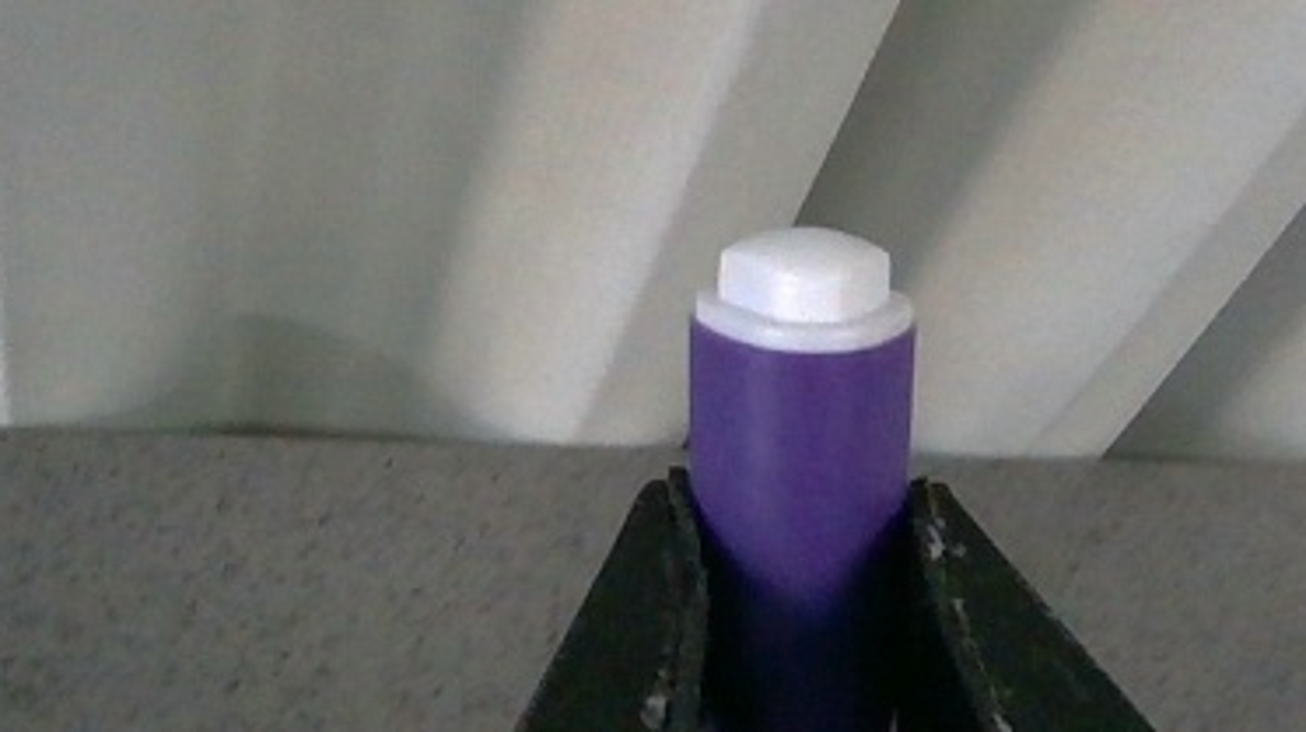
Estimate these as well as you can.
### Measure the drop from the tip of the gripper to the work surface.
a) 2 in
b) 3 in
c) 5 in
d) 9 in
d

